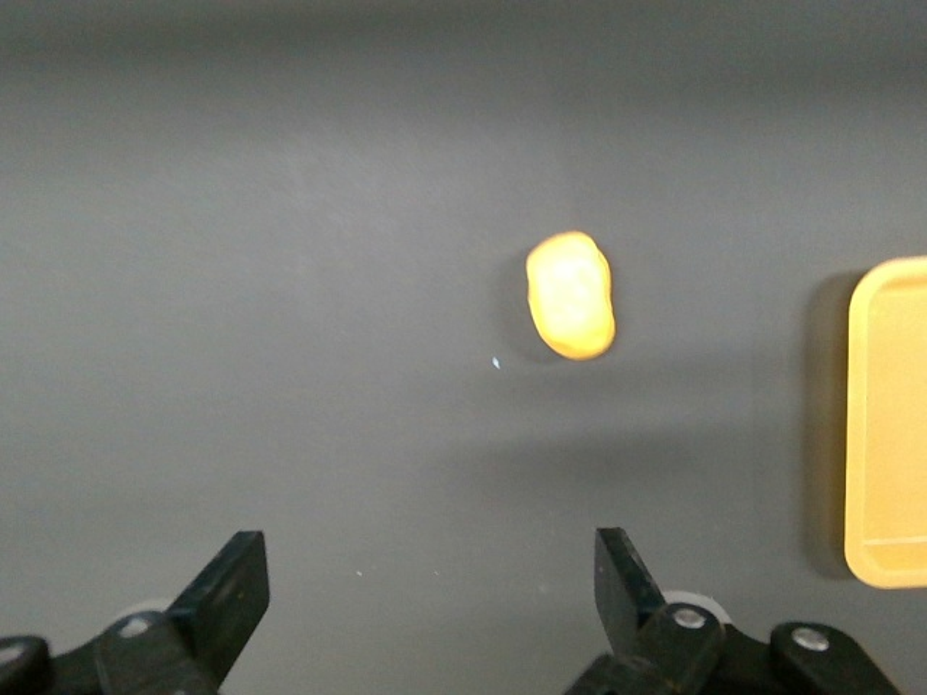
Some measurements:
If the tray at pixel (x=885, y=420) were picked up and set down at the potato, it would have traveled across the image to the left.
The vertical direction in the picture that takes the tray at pixel (x=885, y=420) to the potato is up.
